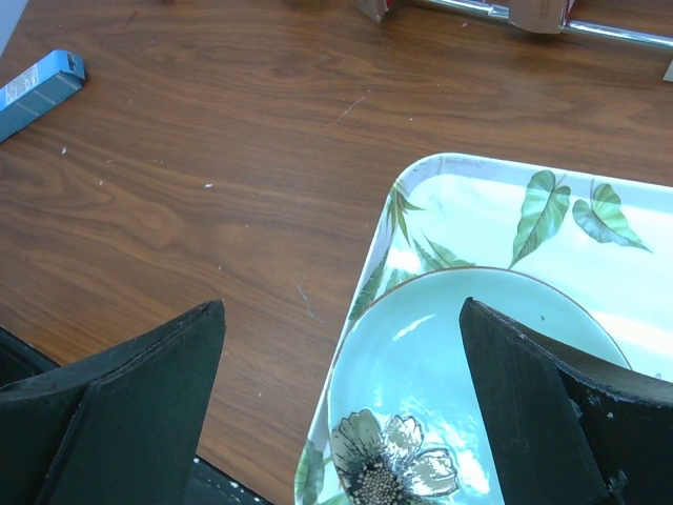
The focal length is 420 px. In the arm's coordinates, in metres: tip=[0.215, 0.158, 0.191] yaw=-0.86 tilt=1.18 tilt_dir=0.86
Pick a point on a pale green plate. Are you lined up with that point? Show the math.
Pale green plate: at (426, 363)
Where the gripper would land, going straight down: (420, 342)
Gap right in the picture ~ 0.004 m
Gap up in the picture ~ -0.015 m
Picture right, in the arm's axes = (cos(yaw), sin(yaw)) = (cos(-0.86), sin(-0.86)) = (0.652, -0.758)
Picture up, in the arm's axes = (-sin(yaw), cos(yaw)) = (0.758, 0.652)
Move = gap right * picture right + gap up * picture up = 0.004 * (0.652, -0.758) + (-0.015) * (0.758, 0.652) = (-0.009, -0.013) m
Target = tip + move = (0.215, 0.158) + (-0.009, -0.013) = (0.206, 0.145) m
Length of the move = sqrt((-0.009)**2 + (-0.013)**2) = 0.016 m
Lined up (within 0.02 m)? 0.016 < 0.02, so yes
